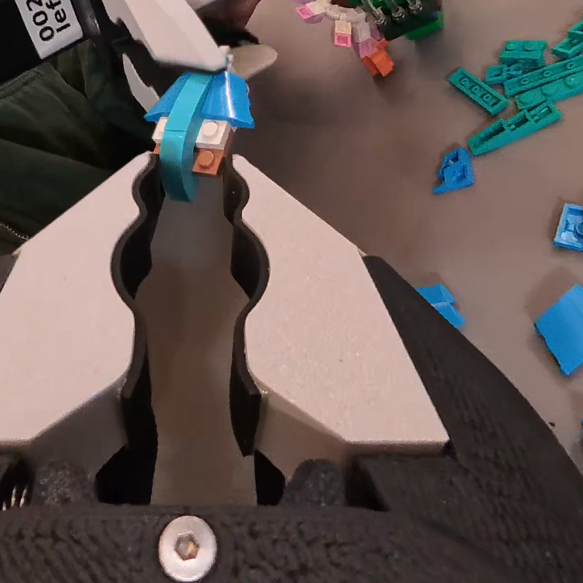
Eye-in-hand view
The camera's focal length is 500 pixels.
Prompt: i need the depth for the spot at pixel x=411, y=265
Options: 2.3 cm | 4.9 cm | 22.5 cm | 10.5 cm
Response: 22.5 cm

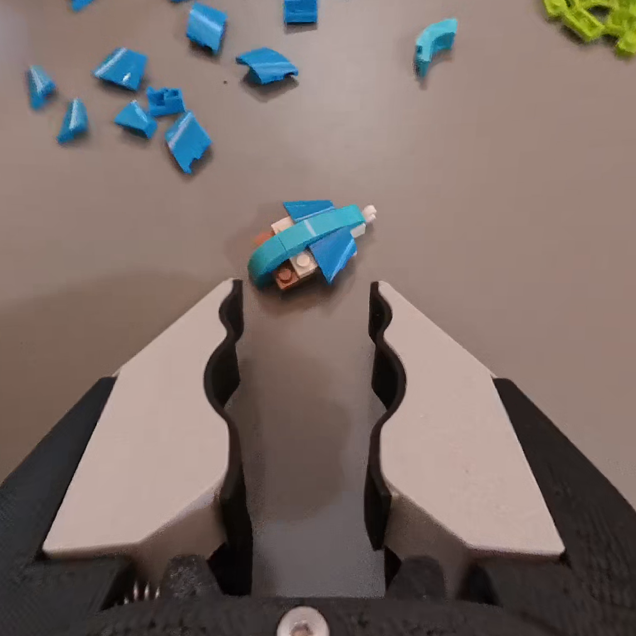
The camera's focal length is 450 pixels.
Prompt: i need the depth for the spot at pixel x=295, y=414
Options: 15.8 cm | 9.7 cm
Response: 15.8 cm

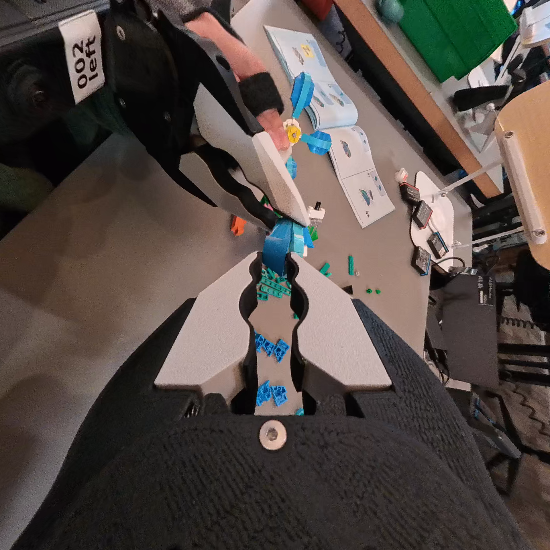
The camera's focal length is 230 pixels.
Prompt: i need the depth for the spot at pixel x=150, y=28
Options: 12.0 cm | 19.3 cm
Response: 12.0 cm

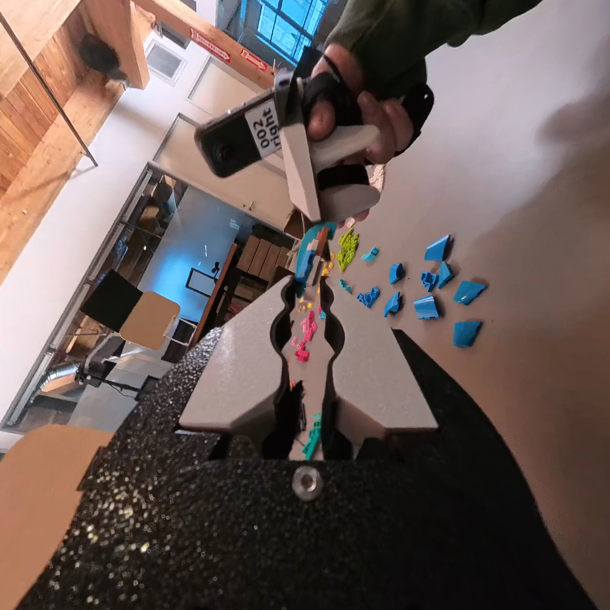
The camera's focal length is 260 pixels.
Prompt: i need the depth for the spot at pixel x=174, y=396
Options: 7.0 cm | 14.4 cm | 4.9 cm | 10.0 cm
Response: 7.0 cm

